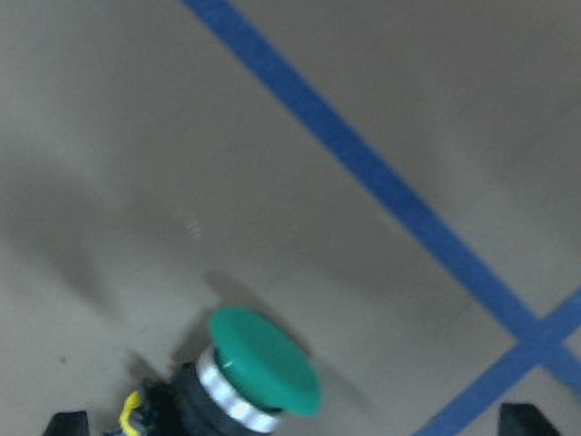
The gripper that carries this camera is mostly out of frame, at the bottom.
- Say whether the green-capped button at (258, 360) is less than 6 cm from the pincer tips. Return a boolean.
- true
